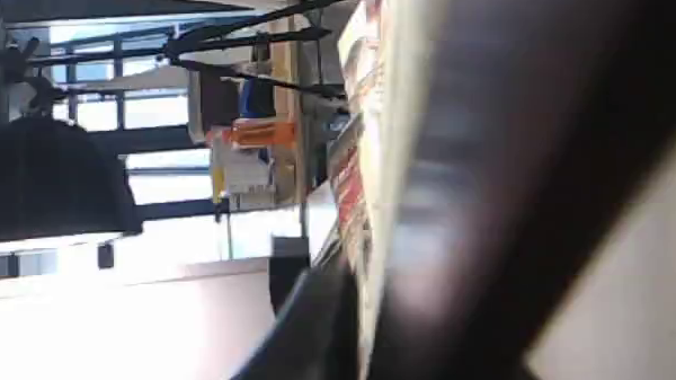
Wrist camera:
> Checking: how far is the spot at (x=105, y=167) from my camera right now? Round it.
404 cm.
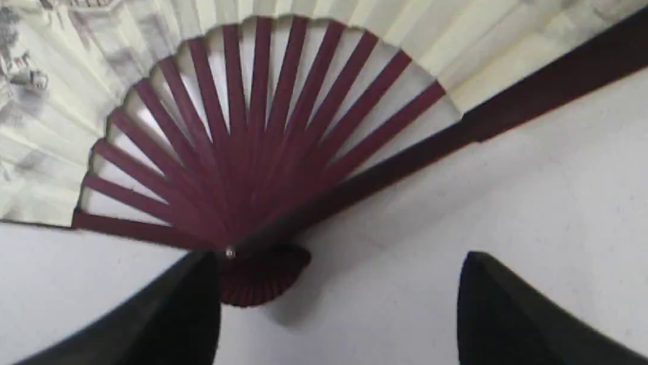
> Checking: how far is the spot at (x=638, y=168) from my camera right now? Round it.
21 cm.
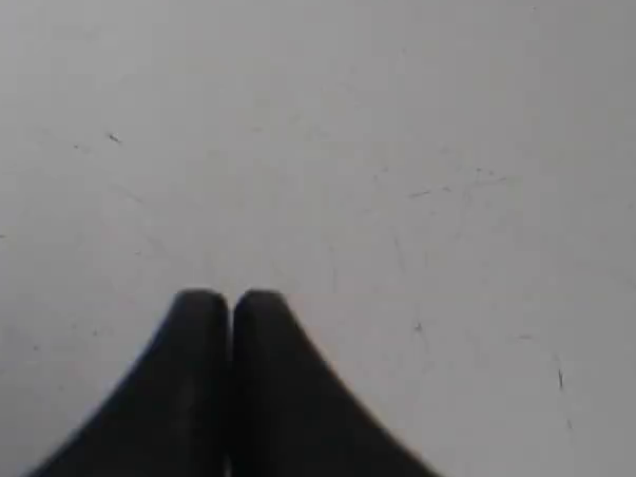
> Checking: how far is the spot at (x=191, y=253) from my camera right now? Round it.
37 cm.
